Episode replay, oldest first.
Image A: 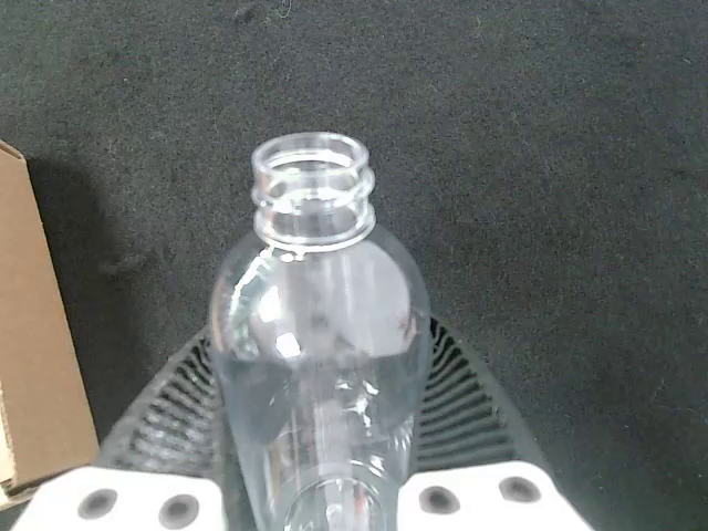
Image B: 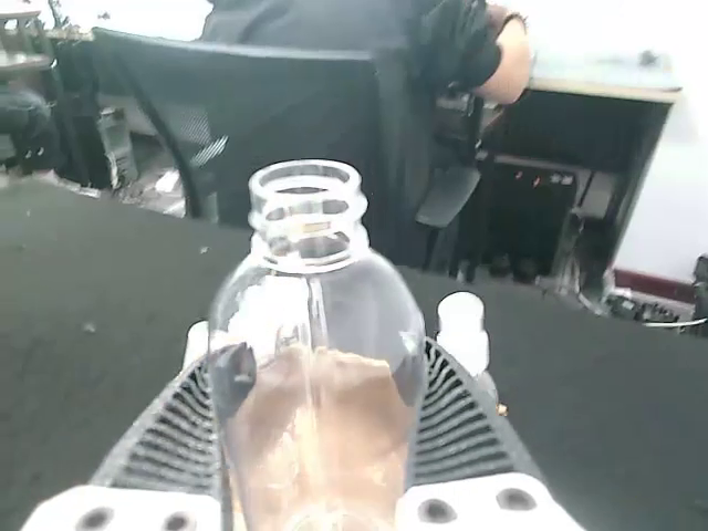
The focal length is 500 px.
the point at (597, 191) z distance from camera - 1.538 meters
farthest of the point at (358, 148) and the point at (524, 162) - the point at (524, 162)
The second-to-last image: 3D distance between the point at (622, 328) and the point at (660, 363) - 0.018 meters
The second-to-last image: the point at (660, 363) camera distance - 0.184 meters
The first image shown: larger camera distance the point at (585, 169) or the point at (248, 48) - the point at (248, 48)
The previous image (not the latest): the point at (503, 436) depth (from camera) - 0.090 meters
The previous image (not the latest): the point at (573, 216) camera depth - 0.199 meters
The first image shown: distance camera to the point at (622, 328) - 0.188 meters
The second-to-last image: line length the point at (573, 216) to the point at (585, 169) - 0.020 meters
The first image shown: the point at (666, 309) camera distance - 0.187 meters
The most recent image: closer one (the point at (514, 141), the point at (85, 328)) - the point at (85, 328)
